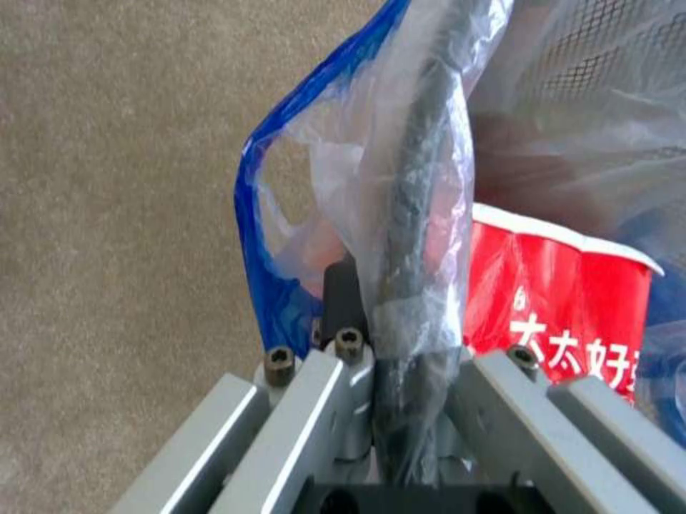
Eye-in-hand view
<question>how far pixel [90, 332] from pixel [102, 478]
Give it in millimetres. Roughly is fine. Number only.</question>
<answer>119</answer>
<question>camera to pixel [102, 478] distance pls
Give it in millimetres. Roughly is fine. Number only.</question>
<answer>372</answer>
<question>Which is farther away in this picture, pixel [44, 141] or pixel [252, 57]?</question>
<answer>pixel [252, 57]</answer>
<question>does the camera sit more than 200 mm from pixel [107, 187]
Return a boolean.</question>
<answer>true</answer>
